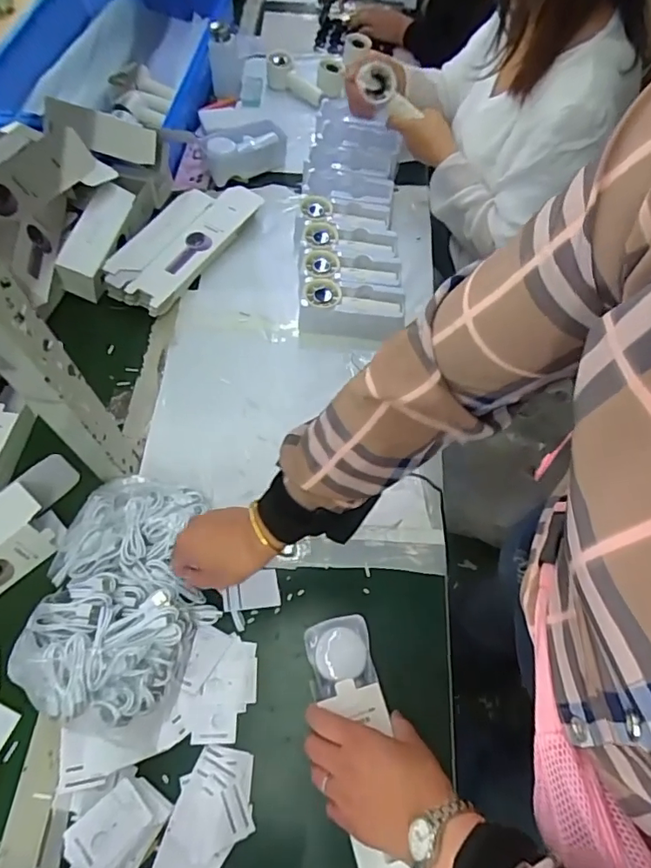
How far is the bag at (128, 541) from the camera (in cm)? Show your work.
Edges: (52, 583), (206, 501)
Real size ≈ 20.8 cm
Size in pixels = √((206 − 52)² + (583 − 501)²) = 174 px
Focal length ≈ 520 px
Distance from the camera = focal length × real size / size in pixels = 520 × 20.8 / 174 = 62.2 cm
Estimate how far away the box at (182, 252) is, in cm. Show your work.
Edges: (238, 186), (128, 304)
Real size ≈ 27.0 cm
Size in pixels = √((238 − 128)² + (304 − 186)²) = 161 px
Distance from the camera = focal length × real size / size in pixels = 520 × 27.0 / 161 = 87.2 cm
